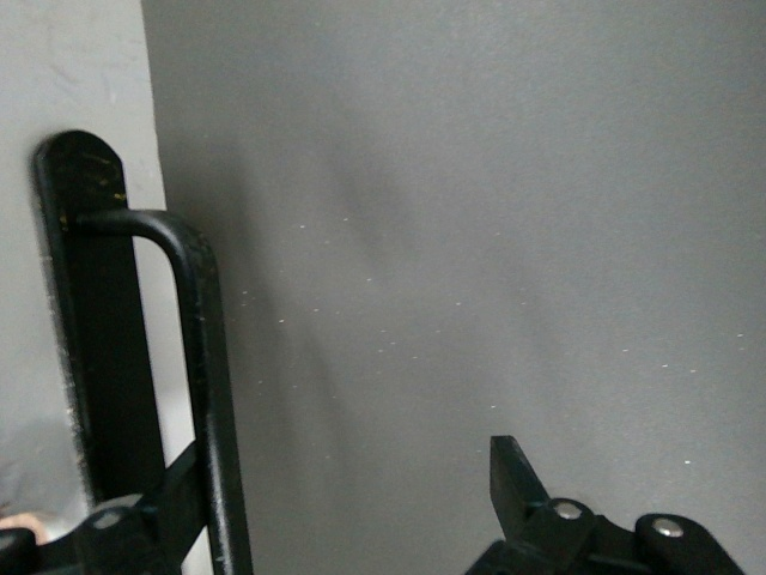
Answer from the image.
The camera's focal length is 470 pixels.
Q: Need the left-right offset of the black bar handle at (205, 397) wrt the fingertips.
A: Left by 38 millimeters.
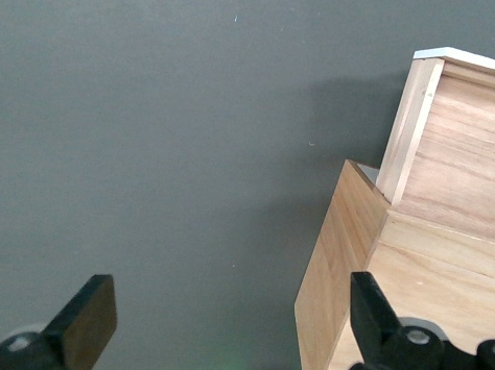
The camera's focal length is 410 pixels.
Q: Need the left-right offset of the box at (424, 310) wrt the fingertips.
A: Right by 180 millimeters.
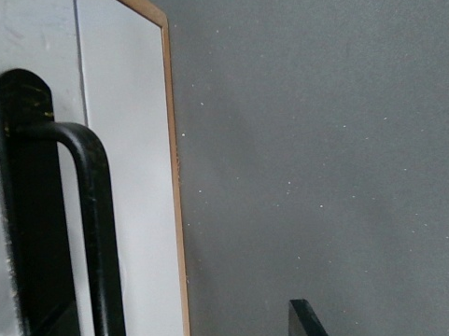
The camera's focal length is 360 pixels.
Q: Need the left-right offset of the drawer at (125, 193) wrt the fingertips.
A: Left by 39 millimeters.
